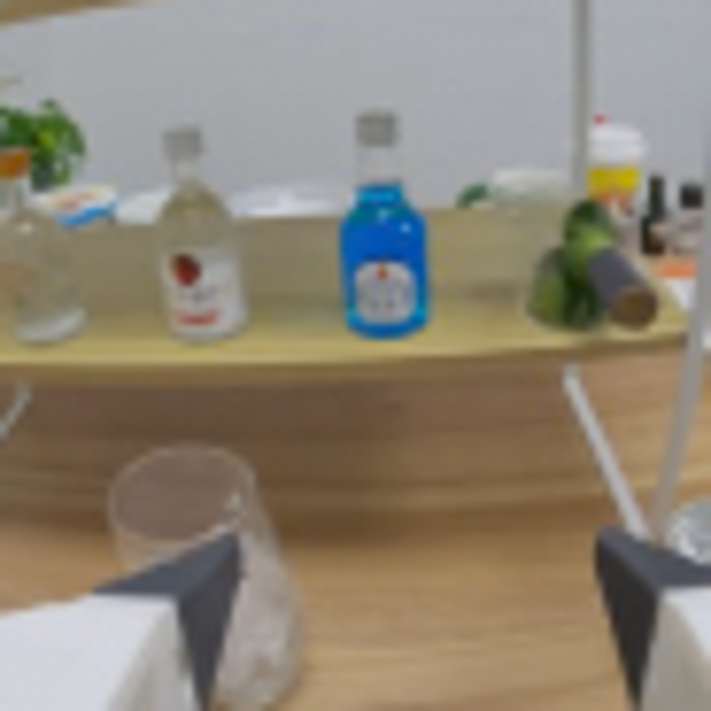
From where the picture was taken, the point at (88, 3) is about 22.1 centimetres away.
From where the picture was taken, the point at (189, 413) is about 54.4 centimetres away.
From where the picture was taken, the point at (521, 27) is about 184.5 centimetres away.
